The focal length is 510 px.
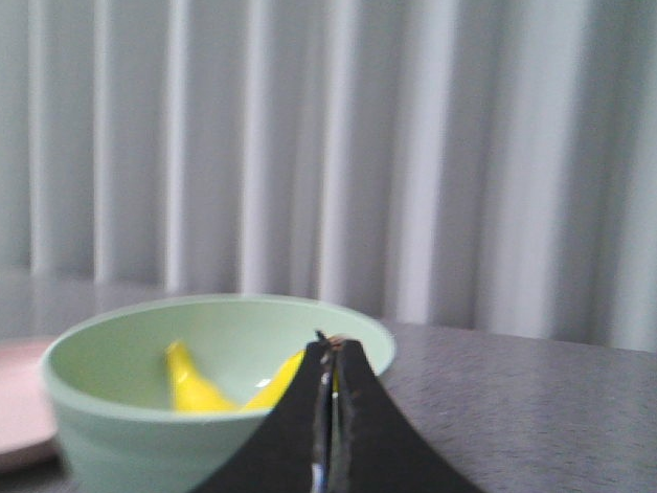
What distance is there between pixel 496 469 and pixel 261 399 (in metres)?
0.19

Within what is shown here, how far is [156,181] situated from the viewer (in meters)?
0.80

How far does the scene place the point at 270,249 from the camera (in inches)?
29.38

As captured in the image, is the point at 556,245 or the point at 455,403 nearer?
the point at 455,403

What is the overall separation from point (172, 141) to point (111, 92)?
0.12 m

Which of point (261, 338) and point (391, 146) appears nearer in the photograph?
point (261, 338)

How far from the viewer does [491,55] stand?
64.2cm

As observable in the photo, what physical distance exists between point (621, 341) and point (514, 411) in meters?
0.27

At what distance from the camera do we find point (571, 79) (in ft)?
1.93

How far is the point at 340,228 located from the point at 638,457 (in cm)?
42.9

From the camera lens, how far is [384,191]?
70.0cm

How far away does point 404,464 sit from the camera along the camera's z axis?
0.07m

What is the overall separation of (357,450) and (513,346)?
58.5 centimetres

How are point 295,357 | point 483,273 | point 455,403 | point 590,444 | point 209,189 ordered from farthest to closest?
point 209,189 > point 483,273 > point 455,403 > point 590,444 > point 295,357

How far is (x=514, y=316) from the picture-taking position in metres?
0.66

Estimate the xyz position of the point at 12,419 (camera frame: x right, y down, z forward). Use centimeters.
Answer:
(-24.1, 13.1, 39.8)

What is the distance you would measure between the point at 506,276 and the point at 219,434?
528mm

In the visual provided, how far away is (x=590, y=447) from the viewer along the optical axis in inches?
15.31

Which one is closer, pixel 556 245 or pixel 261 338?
pixel 261 338

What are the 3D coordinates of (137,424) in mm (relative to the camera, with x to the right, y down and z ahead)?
(-80, 75, 219)

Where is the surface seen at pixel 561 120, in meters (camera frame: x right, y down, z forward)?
(0.274, -0.148, 0.602)

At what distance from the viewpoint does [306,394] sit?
89 millimetres

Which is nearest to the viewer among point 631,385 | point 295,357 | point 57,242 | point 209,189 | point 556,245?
point 295,357
